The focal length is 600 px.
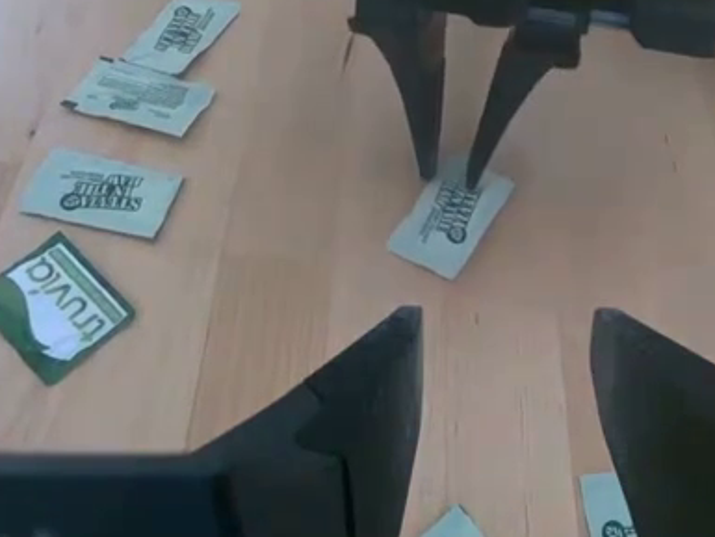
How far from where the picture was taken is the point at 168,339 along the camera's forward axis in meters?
0.25

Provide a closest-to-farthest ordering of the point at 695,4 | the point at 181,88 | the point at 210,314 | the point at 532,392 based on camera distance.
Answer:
the point at 695,4, the point at 532,392, the point at 210,314, the point at 181,88

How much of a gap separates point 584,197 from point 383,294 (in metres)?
0.11

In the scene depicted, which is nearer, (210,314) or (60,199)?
(210,314)

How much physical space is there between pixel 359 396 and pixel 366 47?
279 millimetres

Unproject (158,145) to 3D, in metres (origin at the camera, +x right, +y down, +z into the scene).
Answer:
(-0.090, -0.057, 0.291)

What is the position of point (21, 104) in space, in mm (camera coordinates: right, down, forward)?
(-157, -78, 305)

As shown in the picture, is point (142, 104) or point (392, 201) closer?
point (392, 201)

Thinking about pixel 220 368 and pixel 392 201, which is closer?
pixel 220 368

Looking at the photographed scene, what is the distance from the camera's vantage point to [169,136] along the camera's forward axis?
0.29m

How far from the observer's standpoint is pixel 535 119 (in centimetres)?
29.2

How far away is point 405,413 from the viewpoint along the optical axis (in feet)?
0.29

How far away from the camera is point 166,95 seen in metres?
0.30

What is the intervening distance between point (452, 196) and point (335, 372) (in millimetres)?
205

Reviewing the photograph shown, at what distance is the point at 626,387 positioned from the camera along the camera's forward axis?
0.08 meters

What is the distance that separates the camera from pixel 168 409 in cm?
23.6

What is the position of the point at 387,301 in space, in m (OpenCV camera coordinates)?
(0.013, 0.014, 0.252)

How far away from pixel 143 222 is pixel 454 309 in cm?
13.7

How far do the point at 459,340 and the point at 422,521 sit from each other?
6.8 cm

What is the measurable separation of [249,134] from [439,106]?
0.09 metres

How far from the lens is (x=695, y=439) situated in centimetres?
6.5

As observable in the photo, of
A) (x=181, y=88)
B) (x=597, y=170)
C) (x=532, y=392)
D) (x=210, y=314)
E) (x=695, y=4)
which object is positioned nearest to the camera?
(x=695, y=4)

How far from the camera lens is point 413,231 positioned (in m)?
0.27
